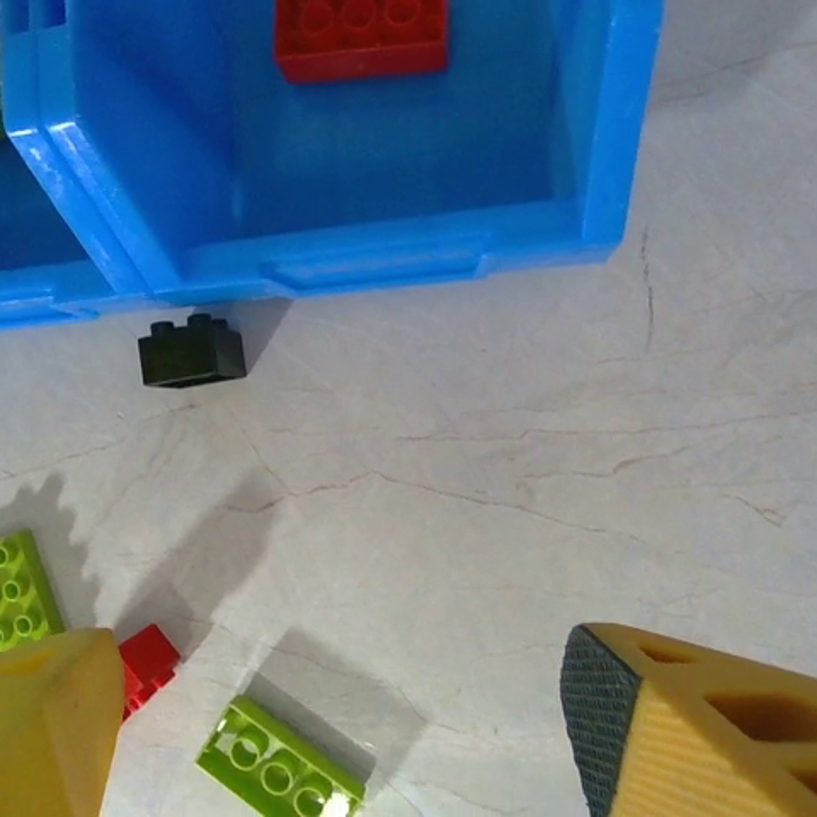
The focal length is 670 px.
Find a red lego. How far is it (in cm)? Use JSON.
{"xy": [361, 34], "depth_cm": 24.6}
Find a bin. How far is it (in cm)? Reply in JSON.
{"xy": [358, 256], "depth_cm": 21.5}
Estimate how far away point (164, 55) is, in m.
0.218
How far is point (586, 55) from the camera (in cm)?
18.0
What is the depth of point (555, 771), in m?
0.252
